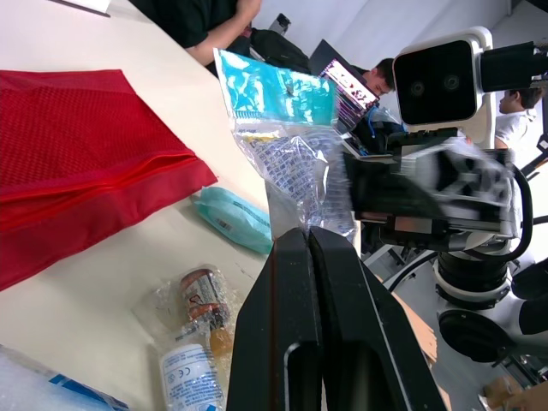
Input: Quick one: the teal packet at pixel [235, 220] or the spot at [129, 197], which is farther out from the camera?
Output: The teal packet at pixel [235, 220]
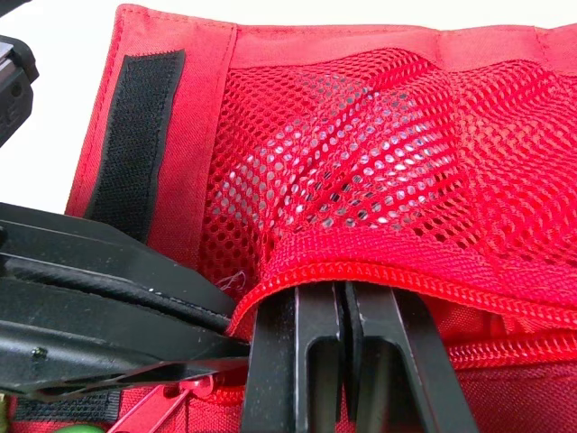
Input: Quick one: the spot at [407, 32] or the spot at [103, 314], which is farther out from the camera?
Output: The spot at [407, 32]
